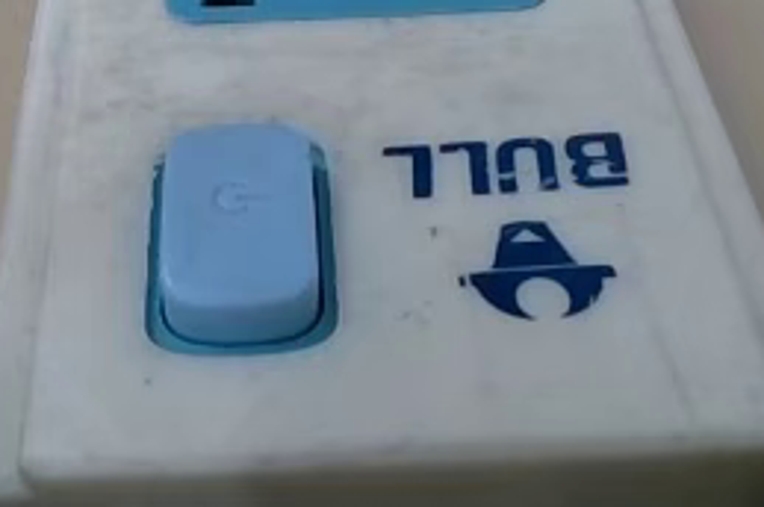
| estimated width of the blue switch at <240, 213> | 1.1 cm |
